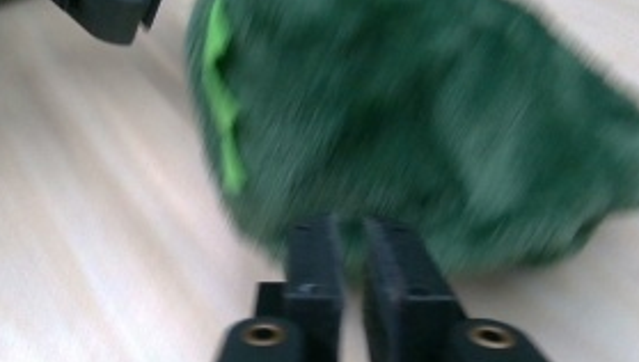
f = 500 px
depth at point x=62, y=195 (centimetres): 21.2
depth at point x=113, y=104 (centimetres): 24.9
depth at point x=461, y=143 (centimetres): 14.4
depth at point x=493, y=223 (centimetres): 14.2
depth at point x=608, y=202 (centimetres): 15.0
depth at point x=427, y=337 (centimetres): 7.1
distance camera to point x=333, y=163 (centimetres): 14.6
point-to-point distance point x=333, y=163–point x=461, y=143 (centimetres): 3.7
